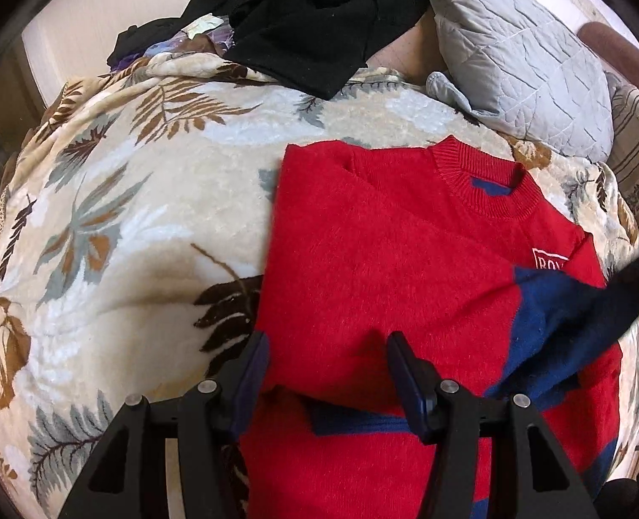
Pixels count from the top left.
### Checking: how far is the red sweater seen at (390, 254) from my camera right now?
15.0 cm or so.

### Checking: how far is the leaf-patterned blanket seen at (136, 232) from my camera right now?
15.7 cm or so.

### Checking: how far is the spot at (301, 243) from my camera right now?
14.9 cm or so.

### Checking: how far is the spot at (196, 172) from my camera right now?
19.1 cm or so.

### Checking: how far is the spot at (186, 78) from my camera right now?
25.2 cm or so.

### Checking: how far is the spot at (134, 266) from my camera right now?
14.2 cm or so.

